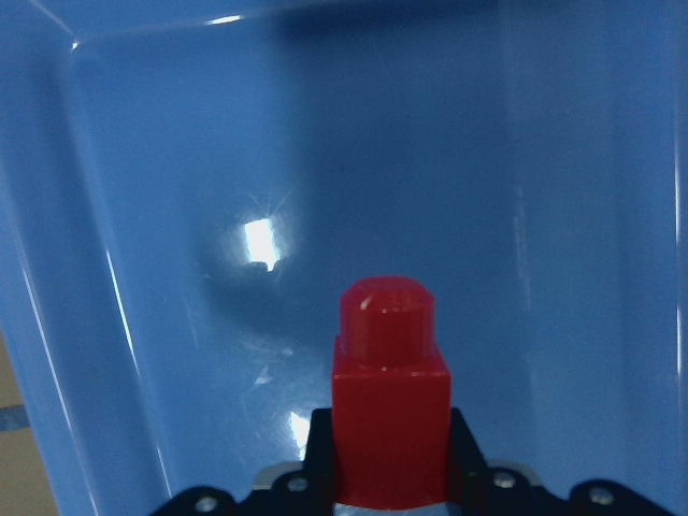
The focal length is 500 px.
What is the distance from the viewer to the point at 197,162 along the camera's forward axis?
181mm

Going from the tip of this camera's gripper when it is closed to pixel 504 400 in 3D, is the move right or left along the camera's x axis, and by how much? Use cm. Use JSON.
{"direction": "right", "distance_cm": 5.3}

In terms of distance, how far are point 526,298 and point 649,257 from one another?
2.04 inches

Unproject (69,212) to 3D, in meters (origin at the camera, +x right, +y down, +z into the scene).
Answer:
(-0.098, -0.017, 0.176)

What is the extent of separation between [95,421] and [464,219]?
0.514ft

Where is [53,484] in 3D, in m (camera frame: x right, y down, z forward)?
(-0.106, 0.081, 0.179)

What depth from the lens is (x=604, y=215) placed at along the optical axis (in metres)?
0.195

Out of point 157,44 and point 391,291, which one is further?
point 157,44

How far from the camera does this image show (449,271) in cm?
19.6

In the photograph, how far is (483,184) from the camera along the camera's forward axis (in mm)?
190

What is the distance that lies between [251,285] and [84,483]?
0.302 feet

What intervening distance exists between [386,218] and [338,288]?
0.108 ft

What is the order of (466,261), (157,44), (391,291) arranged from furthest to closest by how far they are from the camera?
(466,261), (157,44), (391,291)

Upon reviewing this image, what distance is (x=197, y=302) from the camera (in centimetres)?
19.1

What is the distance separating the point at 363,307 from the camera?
5.30 inches

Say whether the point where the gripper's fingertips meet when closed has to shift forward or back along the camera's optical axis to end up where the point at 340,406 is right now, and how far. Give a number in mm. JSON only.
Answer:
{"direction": "back", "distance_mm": 28}

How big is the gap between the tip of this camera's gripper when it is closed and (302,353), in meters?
0.053

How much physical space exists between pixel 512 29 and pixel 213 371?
0.560ft

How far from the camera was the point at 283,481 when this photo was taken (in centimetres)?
11.5

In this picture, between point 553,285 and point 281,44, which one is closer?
point 281,44

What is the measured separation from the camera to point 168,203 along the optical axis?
0.601 ft

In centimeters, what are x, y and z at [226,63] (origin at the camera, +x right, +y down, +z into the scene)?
(-4.2, -6.9, 17.5)

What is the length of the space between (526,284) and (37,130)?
0.186 meters

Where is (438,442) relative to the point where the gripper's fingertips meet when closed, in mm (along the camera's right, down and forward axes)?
(12, -9, -27)

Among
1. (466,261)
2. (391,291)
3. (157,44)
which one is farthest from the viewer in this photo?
(466,261)

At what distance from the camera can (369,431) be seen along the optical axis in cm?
13.3

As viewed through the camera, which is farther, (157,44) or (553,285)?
(553,285)
